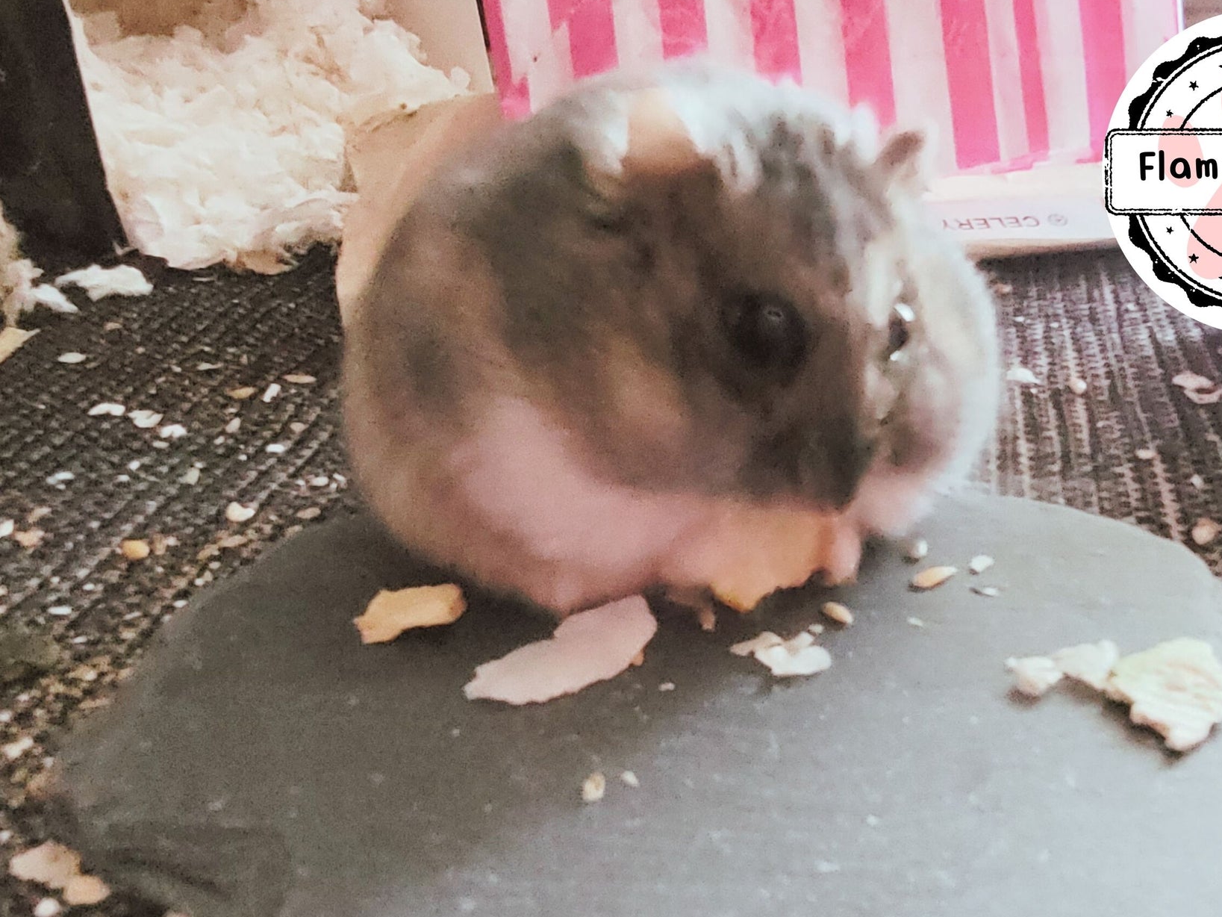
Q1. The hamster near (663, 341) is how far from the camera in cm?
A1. 18.3 cm

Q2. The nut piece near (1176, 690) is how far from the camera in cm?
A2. 19.2 cm

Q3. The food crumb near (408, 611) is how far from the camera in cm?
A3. 20.9 cm

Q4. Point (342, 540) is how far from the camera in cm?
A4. 22.8 cm

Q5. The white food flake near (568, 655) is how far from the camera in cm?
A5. 20.1 cm

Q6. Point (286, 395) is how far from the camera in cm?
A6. 28.2 cm

